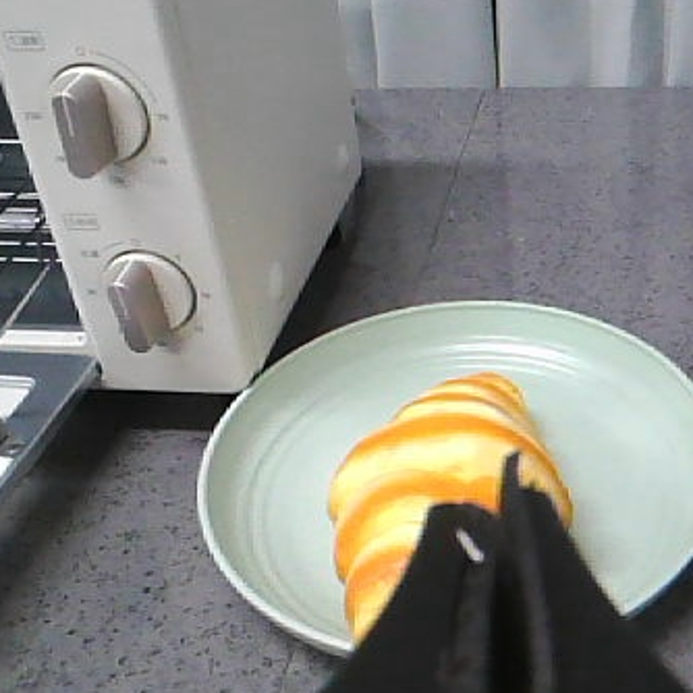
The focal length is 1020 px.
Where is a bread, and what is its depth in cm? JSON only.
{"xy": [440, 451], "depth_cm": 33.1}
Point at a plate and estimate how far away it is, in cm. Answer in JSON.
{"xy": [629, 430], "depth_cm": 41.6}
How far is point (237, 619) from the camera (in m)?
0.359
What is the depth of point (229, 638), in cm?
35.3
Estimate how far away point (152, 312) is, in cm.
39.1
